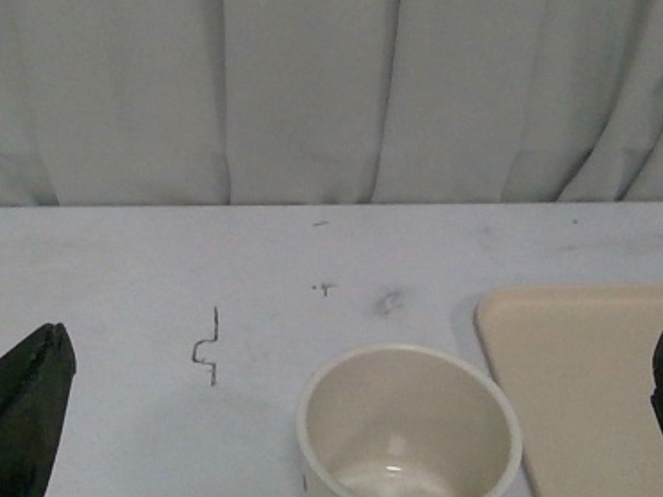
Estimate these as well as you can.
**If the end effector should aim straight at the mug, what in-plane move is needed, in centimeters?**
5.8 to the right; 23.2 down

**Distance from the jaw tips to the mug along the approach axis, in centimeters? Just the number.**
17.7

